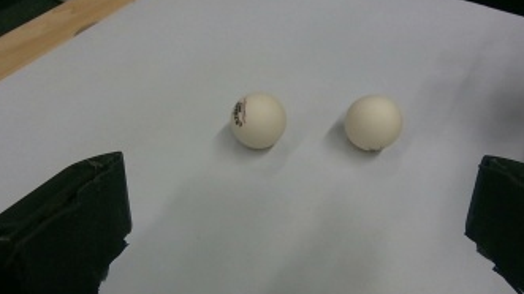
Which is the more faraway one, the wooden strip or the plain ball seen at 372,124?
the wooden strip
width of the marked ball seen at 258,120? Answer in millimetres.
38 mm
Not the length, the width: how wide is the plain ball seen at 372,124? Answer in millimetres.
38 mm
